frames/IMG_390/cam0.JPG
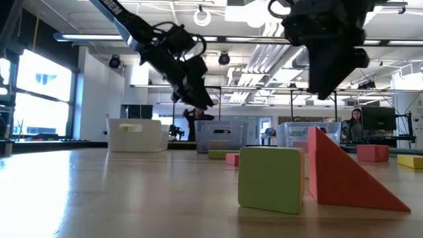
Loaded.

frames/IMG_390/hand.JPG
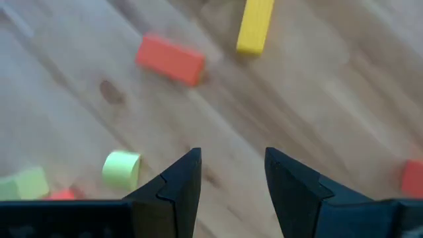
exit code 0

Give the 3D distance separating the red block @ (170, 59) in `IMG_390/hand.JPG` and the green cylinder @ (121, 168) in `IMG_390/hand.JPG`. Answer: approximately 11.4 centimeters
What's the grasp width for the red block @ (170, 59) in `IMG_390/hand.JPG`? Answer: approximately 3.2 centimeters
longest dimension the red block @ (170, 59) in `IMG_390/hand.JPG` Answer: approximately 6.3 centimeters
